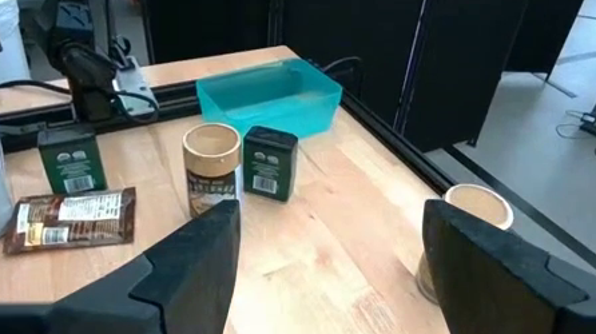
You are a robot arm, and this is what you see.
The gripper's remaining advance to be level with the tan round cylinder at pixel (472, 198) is 9.7 in.
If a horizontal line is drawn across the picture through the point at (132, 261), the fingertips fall above it.
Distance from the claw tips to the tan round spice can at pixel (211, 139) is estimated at 13.5 in.
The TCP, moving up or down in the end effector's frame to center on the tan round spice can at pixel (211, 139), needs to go 3.9 in down.
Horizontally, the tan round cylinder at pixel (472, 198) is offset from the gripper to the right.
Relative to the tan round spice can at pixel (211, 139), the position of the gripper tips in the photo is lower.
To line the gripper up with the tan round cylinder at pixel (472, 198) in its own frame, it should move 5.9 in right and 5.1 in down.
